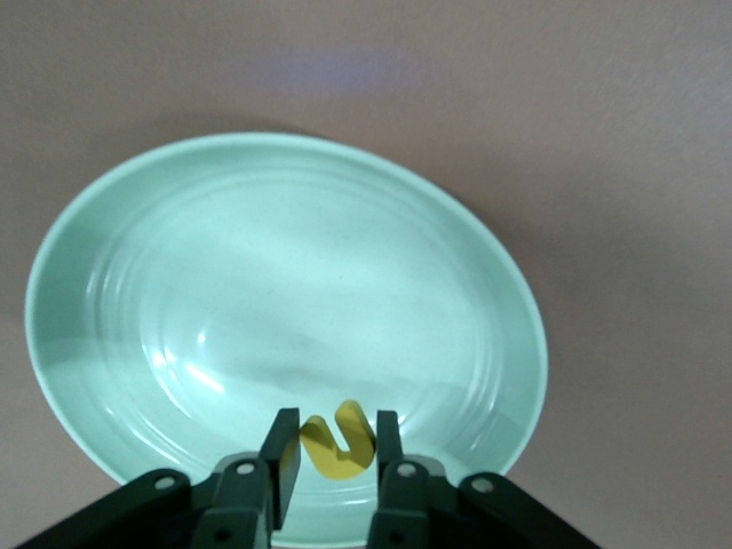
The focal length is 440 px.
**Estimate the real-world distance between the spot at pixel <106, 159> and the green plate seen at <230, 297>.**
Roughly 6.8 centimeters.

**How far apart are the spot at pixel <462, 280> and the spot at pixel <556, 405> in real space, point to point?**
Best guess: 8.5 centimeters.

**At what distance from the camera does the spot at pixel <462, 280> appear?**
I'd say 16.4 centimeters.

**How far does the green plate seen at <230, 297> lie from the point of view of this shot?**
The green plate seen at <230, 297> sits about 17.8 centimeters away.

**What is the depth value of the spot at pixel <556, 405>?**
The depth is 20.1 centimeters.

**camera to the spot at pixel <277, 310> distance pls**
Estimated at 17.9 centimeters.

